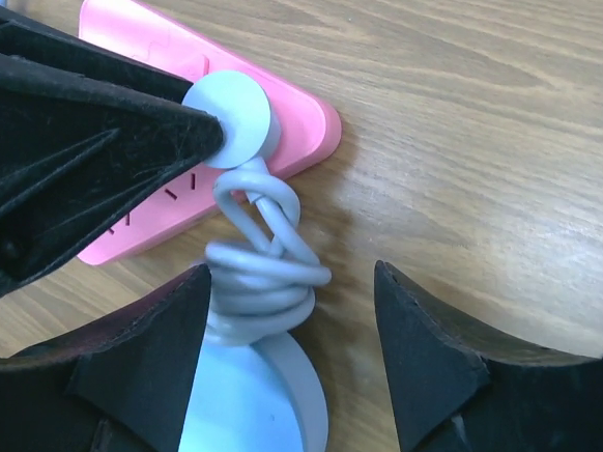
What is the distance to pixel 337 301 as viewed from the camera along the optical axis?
0.634ft

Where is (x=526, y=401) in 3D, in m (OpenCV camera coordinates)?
(0.028, 0.022, 0.050)

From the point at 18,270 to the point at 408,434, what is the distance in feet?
0.38

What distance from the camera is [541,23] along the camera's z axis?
6.46 inches

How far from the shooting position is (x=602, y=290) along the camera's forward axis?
154 millimetres

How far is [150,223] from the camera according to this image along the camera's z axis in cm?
19.6

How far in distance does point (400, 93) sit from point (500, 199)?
6.4cm

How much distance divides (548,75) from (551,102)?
0.01 metres

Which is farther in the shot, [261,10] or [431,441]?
[261,10]

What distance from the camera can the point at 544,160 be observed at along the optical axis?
0.16 metres

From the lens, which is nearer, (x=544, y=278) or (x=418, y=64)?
(x=544, y=278)

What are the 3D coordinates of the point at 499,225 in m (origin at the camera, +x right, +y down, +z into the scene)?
(0.082, 0.000, 0.168)

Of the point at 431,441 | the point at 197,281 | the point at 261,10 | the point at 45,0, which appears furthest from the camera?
the point at 45,0

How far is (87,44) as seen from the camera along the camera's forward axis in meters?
0.14

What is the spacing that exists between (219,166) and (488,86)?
117 mm

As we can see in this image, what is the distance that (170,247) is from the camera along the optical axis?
22.9 centimetres

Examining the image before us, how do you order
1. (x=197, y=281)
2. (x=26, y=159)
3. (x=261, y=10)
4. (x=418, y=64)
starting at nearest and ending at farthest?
1. (x=26, y=159)
2. (x=197, y=281)
3. (x=418, y=64)
4. (x=261, y=10)

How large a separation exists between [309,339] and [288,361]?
3.0 centimetres

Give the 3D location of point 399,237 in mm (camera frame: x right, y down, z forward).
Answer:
(44, 5, 183)

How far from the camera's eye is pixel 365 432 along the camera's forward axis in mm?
187

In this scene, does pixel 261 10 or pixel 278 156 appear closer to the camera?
pixel 278 156

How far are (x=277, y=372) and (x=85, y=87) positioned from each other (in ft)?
0.39

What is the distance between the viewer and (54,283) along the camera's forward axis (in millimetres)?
263
